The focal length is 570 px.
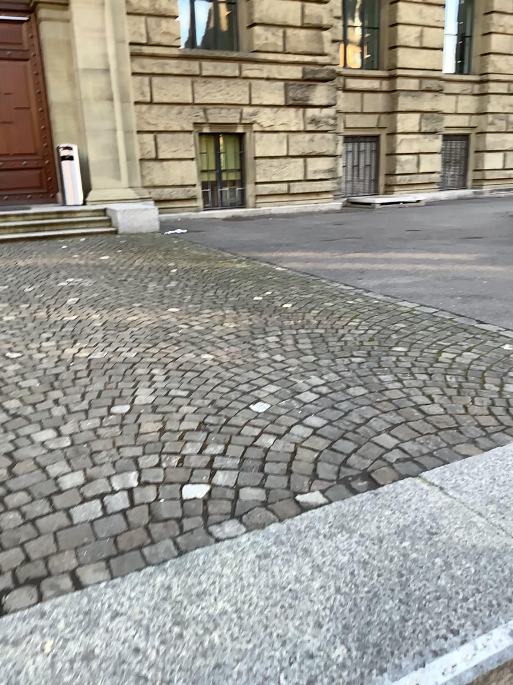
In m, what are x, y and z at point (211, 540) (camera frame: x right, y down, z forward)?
(-0.13, 0.62, 1.70)

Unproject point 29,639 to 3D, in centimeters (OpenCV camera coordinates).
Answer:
(-54, 73, 136)

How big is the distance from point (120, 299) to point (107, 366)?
1.53 meters

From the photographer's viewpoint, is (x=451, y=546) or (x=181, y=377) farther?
(x=181, y=377)

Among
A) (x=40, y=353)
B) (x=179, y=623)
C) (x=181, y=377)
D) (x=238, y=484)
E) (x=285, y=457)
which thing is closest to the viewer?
(x=179, y=623)

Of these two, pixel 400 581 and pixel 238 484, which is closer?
pixel 400 581

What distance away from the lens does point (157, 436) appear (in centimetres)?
235

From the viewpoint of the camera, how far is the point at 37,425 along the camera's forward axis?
2.47 m

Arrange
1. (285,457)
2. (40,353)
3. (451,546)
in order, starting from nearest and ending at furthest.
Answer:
1. (451,546)
2. (285,457)
3. (40,353)

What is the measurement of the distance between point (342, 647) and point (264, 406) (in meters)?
1.36

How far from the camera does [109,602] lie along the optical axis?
4.83 feet

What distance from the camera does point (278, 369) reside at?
3057 millimetres

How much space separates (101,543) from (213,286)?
11.1 feet

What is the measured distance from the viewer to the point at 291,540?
1.69 m

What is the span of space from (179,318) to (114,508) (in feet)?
7.43

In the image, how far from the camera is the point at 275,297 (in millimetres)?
4562

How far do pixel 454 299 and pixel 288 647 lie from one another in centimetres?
348

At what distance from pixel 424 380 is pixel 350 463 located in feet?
3.00

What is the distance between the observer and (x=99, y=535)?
5.73ft

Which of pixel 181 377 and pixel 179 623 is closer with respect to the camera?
pixel 179 623

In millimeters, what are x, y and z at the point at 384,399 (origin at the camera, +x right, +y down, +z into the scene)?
(607, 299, 2656)

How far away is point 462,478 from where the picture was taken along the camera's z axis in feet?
6.45

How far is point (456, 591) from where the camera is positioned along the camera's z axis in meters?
1.46
